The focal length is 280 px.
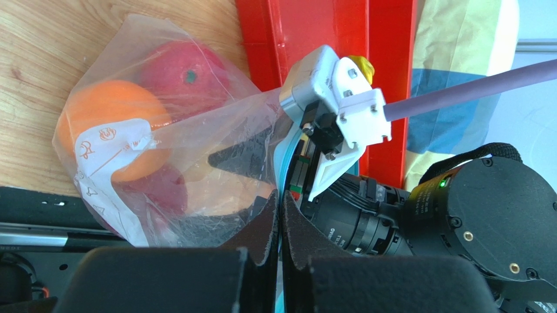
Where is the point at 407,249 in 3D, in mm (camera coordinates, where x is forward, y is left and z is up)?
(189, -84, -61)

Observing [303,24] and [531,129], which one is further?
[531,129]

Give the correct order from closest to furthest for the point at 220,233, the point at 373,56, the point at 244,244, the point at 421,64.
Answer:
1. the point at 244,244
2. the point at 220,233
3. the point at 373,56
4. the point at 421,64

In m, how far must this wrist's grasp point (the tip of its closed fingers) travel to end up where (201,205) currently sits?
0.064

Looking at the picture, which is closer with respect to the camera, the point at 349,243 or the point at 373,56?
the point at 349,243

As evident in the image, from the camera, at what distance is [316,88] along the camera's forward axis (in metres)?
0.133

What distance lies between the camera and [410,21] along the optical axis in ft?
1.417

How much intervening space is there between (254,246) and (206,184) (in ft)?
0.377

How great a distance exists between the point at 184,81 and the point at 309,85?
14.1cm

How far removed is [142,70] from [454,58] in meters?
0.535

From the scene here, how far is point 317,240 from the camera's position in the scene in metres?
0.084

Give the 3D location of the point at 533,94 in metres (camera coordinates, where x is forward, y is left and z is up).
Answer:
(0.784, -0.705, 0.181)

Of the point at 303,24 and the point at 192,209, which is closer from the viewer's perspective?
the point at 192,209

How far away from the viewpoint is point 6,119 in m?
0.214

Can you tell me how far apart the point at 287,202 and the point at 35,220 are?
26.8 centimetres

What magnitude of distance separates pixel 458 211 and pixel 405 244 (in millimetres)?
61

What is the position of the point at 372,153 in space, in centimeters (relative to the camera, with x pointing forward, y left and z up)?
(59.7, -19.1, 1.2)

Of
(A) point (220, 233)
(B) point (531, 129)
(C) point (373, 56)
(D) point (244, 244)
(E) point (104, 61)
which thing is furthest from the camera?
(B) point (531, 129)

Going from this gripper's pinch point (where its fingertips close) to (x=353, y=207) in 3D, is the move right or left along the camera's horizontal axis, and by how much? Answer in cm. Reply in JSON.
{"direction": "right", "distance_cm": 4.9}

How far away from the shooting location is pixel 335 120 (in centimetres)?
13.7

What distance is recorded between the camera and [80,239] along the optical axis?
0.269 meters

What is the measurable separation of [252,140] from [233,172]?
0.024 metres

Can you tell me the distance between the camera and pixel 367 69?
417 mm

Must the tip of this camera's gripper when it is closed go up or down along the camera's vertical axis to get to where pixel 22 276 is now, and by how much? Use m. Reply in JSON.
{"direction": "down", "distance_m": 0.073}

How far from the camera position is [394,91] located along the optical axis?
50.1cm

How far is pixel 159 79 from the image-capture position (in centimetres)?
23.2

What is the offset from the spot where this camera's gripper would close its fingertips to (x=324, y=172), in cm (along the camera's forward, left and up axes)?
(2.0, -2.6, 1.1)
